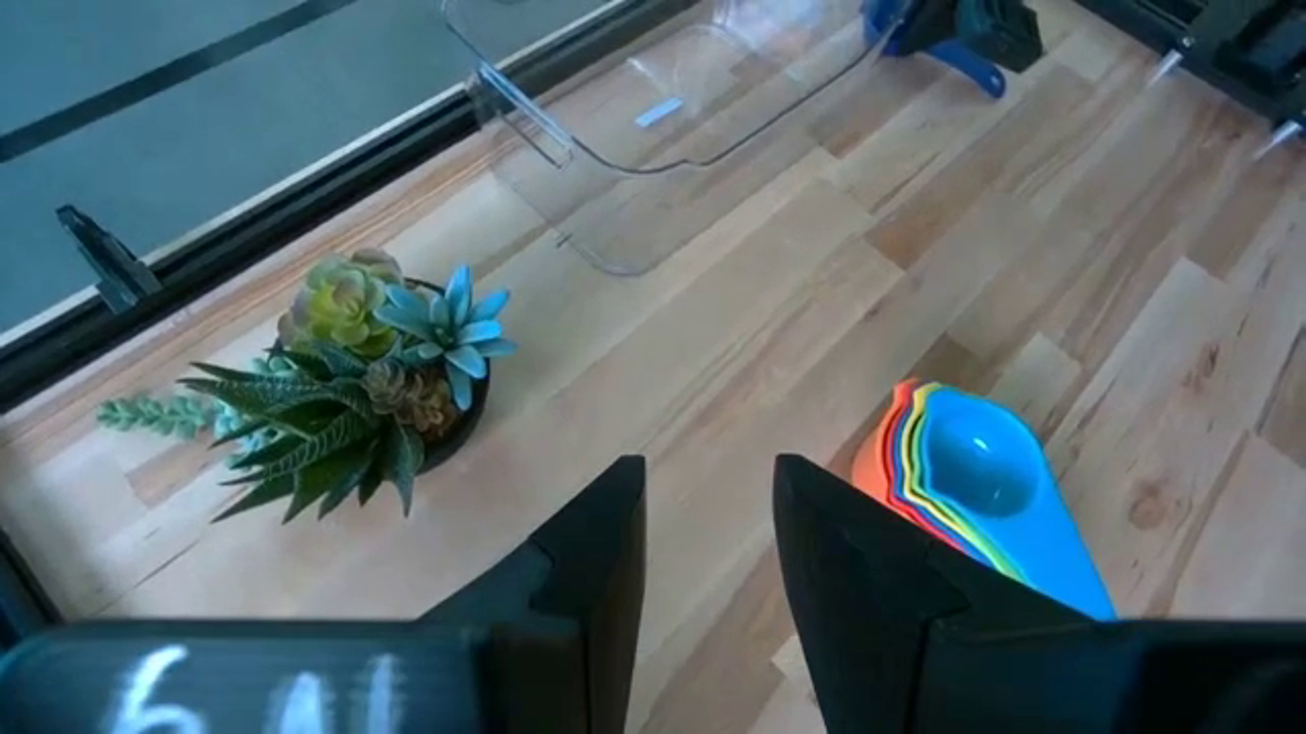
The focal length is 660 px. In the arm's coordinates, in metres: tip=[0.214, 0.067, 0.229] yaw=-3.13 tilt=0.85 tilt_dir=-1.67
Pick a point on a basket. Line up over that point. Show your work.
Basket: at (654, 141)
Where the gripper would land: (622, 649)
Offset right in the image ≈ 0.015 m
Offset up in the image ≈ 0.332 m
Image right, in the arm's axes = (cos(yaw), sin(yaw)) = (cos(-3.13), sin(-3.13)) = (-1.000, -0.012)
Image up, in the arm's axes = (-sin(yaw), cos(yaw)) = (0.012, -1.000)
Move = offset right × image right + offset up × image up = 0.015 × (-1.000, -0.012) + 0.332 × (0.012, -1.000) = (-0.011, -0.332) m
Target = tip + move = (0.214, 0.067) + (-0.011, -0.332) = (0.203, -0.265) m
Length of the move = √((-0.011)² + (-0.332)²) = 0.332 m
Already lined up (within 0.02 m)? 0.332 ≥ 0.02, so no
